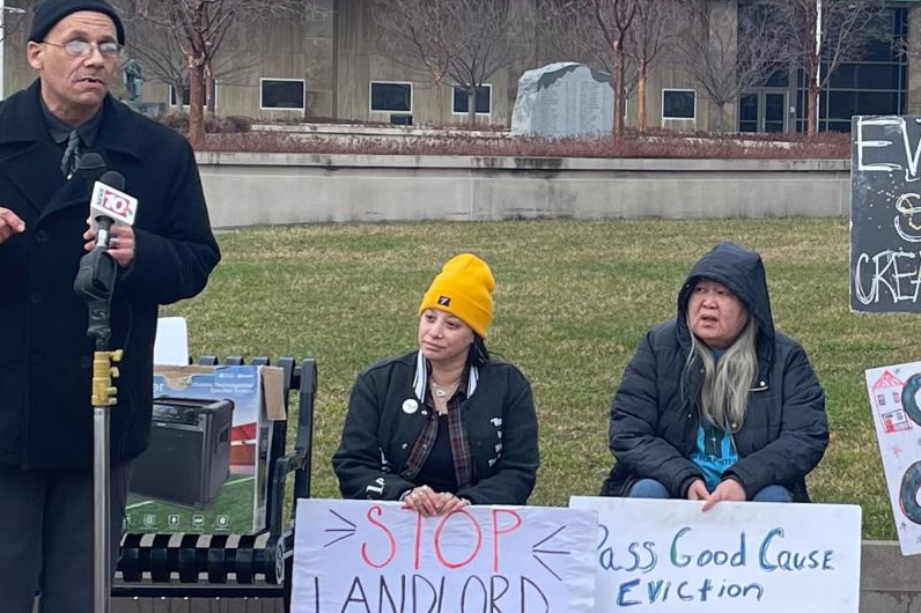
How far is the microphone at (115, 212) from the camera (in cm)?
407.0
